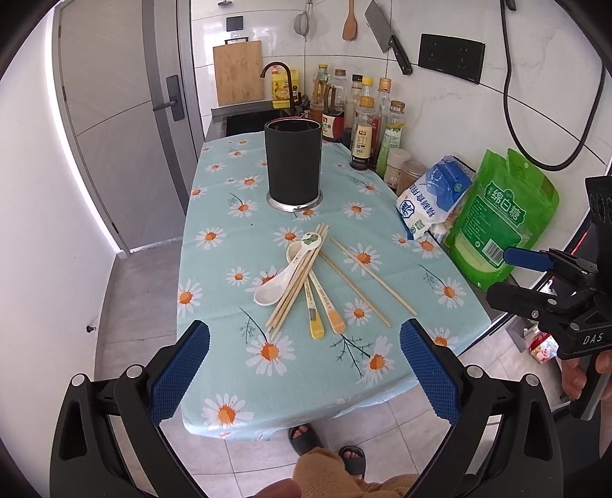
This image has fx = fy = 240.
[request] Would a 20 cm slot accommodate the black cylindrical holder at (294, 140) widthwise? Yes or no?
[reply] yes
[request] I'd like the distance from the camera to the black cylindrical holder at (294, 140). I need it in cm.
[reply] Looks like 36 cm.
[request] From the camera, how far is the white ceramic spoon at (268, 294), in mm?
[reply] Roughly 331 mm.
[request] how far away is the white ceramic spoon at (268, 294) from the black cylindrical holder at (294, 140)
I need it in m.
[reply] About 0.25 m.
